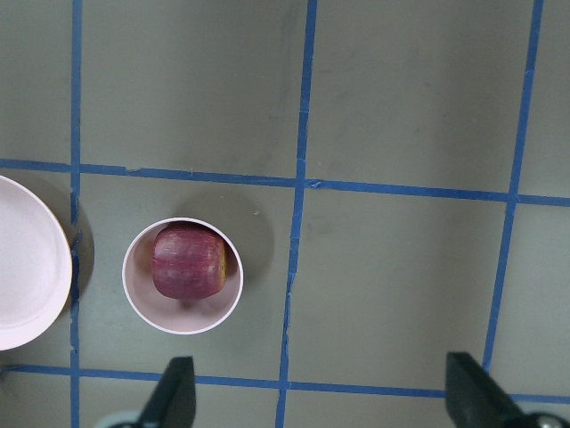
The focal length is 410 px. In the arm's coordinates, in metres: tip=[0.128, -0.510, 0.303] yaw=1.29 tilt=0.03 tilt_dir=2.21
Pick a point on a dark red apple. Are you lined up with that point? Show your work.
Dark red apple: pixel (189, 251)
Spot straight below the gripper: (294, 246)
Error right in the picture ≈ -0.103 m
Error up in the picture ≈ 0.008 m
Picture right, in the arm's axes = (cos(yaw), sin(yaw)) = (cos(1.29), sin(1.29)) = (0.277, 0.961)
Picture up, in the arm's axes = (-sin(yaw), cos(yaw)) = (-0.961, 0.277)
Move = error right * picture right + error up * picture up = -0.103 * (0.277, 0.961) + 0.008 * (-0.961, 0.277) = (-0.036, -0.097) m
Goal = tip + move = (0.128, -0.510) + (-0.036, -0.097) = (0.092, -0.607) m
Length of the move = sqrt((-0.036)^2 + (-0.097)^2) = 0.103 m
Lined up (within 0.02 m)? 0.103 >= 0.02, so no
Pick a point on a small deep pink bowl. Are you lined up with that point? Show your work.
Small deep pink bowl: pixel (173, 316)
Spot straight below the gripper: (294, 246)
Error right in the picture ≈ -0.131 m
Error up in the picture ≈ -0.066 m
Picture right, in the arm's axes = (cos(yaw), sin(yaw)) = (cos(1.29), sin(1.29)) = (0.277, 0.961)
Picture up, in the arm's axes = (-sin(yaw), cos(yaw)) = (-0.961, 0.277)
Move = error right * picture right + error up * picture up = -0.131 * (0.277, 0.961) + (-0.066) * (-0.961, 0.277) = (0.027, -0.144) m
Goal = tip + move = (0.128, -0.510) + (0.027, -0.144) = (0.155, -0.654) m
Length of the move = sqrt(0.027^2 + (-0.144)^2) = 0.147 m
Lined up (within 0.02 m)? 0.147 >= 0.02, so no
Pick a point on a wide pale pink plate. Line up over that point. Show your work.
Wide pale pink plate: pixel (34, 247)
Spot straight below the gripper: (294, 246)
Error right in the picture ≈ -0.286 m
Error up in the picture ≈ 0.008 m
Picture right, in the arm's axes = (cos(yaw), sin(yaw)) = (cos(1.29), sin(1.29)) = (0.277, 0.961)
Picture up, in the arm's axes = (-sin(yaw), cos(yaw)) = (-0.961, 0.277)
Move = error right * picture right + error up * picture up = -0.286 * (0.277, 0.961) + 0.008 * (-0.961, 0.277) = (-0.087, -0.273) m
Goal = tip + move = (0.128, -0.510) + (-0.087, -0.273) = (0.041, -0.783) m
Length of the move = sqrt((-0.087)^2 + (-0.273)^2) = 0.287 m
Lined up to begin with (within 0.02 m)? 0.287 >= 0.02, so no
